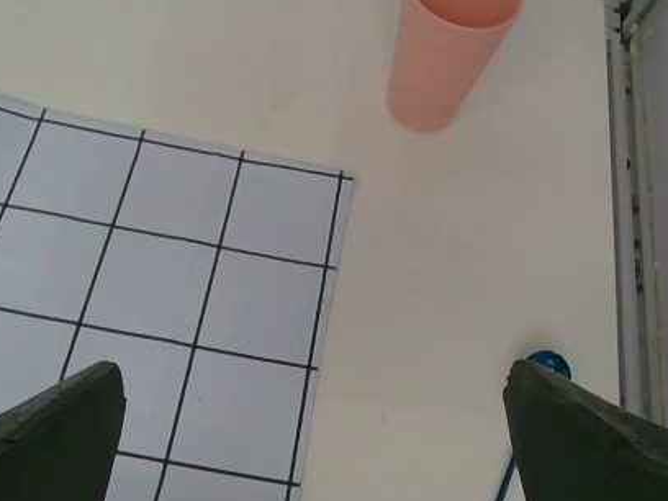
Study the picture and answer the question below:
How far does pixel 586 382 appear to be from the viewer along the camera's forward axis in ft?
1.581

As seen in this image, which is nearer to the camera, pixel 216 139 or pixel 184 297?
pixel 184 297

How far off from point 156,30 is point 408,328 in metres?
0.351

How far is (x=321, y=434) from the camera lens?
43.3 cm

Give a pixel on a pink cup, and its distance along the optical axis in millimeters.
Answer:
(454, 36), 462 millimeters

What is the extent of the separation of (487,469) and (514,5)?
334mm

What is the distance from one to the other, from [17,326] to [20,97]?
20.5cm

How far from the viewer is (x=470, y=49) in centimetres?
47.3

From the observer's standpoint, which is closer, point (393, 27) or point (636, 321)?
point (636, 321)

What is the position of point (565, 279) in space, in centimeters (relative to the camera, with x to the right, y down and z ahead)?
(18.8, 2.4, 52.3)

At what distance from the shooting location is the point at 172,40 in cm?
58.3

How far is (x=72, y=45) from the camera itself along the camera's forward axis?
1.854 ft

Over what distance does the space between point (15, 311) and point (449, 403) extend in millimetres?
316

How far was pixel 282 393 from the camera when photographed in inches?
17.41

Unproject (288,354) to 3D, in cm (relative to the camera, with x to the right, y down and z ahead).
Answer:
(-3.2, 7.5, 45.7)

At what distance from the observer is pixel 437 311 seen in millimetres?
492

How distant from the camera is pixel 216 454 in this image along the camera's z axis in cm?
41.6

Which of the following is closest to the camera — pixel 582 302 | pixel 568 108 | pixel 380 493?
pixel 380 493
